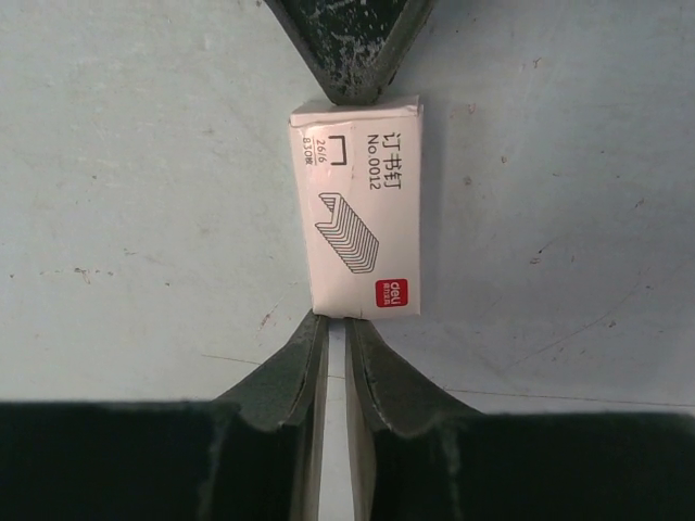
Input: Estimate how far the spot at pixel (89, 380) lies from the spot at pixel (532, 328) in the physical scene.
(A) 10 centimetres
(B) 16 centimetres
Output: B
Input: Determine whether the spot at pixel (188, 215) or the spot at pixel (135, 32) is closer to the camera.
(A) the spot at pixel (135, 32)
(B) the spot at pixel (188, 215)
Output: A
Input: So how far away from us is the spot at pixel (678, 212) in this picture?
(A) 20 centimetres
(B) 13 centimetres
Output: B
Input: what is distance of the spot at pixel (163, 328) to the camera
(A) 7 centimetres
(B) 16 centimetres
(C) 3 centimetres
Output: B
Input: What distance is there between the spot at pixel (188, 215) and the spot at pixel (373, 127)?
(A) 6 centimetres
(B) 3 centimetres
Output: A
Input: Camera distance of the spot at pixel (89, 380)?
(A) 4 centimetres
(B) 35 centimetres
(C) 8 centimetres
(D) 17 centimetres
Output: D
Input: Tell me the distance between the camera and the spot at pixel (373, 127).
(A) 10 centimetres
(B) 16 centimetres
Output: A
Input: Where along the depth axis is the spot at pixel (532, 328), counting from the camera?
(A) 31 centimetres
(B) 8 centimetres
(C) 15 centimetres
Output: C
